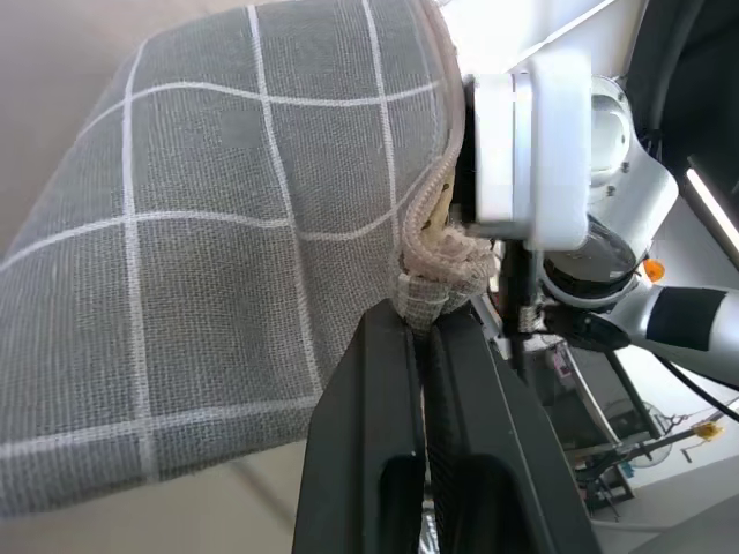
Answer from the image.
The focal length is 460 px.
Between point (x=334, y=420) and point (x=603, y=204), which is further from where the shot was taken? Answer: point (x=603, y=204)
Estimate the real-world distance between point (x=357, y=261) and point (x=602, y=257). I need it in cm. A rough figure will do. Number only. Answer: 19
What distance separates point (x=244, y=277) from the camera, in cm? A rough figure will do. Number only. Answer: 11
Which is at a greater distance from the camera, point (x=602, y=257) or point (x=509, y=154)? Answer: point (x=602, y=257)
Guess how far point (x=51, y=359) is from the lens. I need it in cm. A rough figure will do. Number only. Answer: 9
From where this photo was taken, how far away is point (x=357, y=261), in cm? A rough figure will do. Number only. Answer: 12
